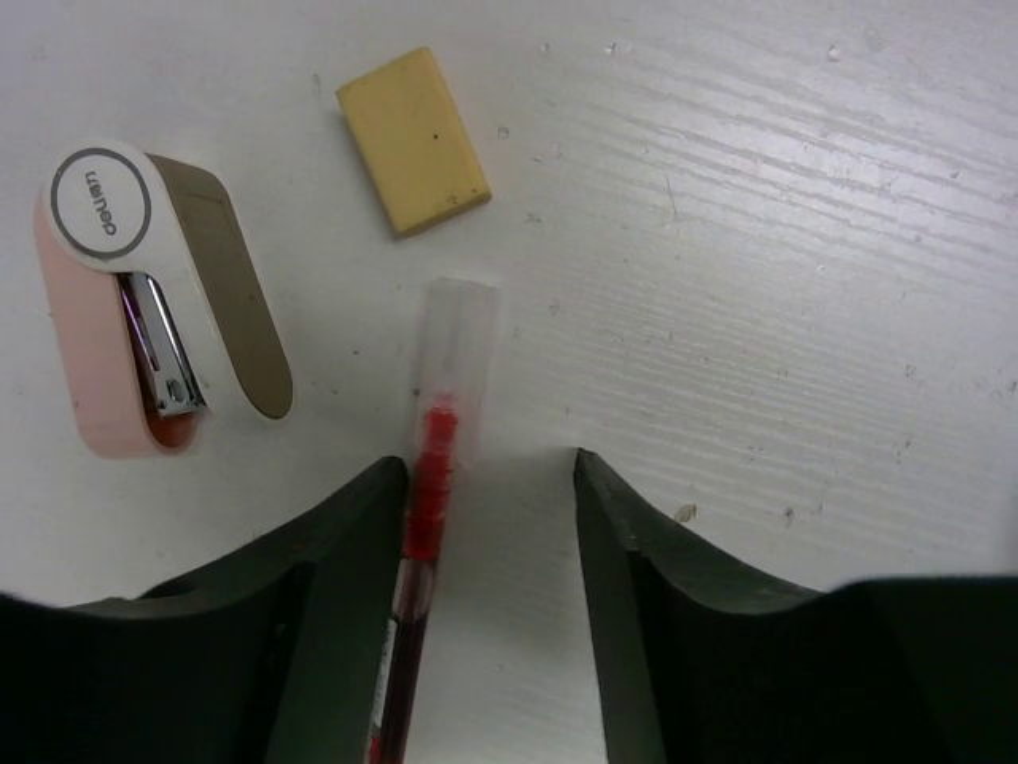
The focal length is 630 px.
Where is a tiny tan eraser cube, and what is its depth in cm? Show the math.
Pixel: (401, 112)
Opposite edges: (380, 67), (446, 217)
Size in the image = sqrt((446 - 380)^2 + (217 - 67)^2) = 164 px
Actual size ≈ 3.3 cm
Depth = focal length * actual size / size in the image = 630 * 3.3 / 164 = 12.7 cm
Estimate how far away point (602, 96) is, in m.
0.136
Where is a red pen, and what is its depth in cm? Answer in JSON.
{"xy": [462, 319], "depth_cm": 14.6}
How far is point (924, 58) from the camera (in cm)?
13.1
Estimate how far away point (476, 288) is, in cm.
14.5
